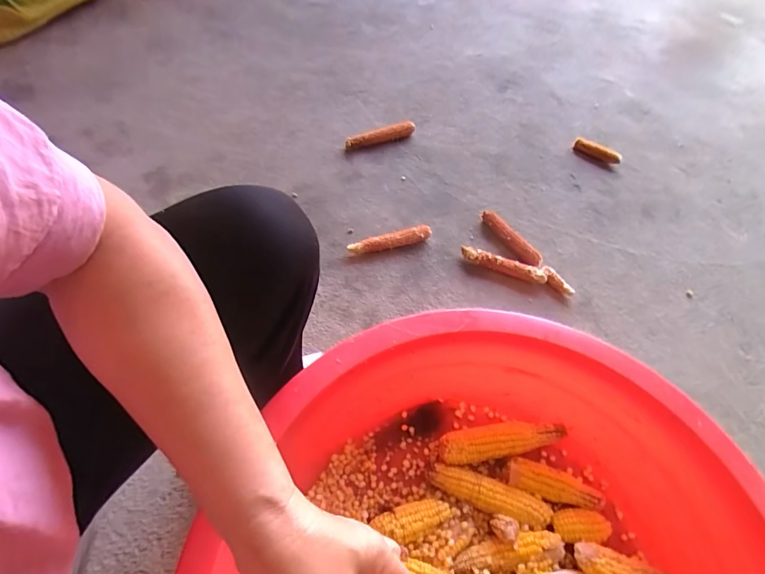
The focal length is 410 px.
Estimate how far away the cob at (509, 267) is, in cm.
85.0
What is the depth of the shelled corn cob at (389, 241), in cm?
85.3
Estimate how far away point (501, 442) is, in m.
0.619
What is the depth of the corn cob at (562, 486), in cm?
61.8
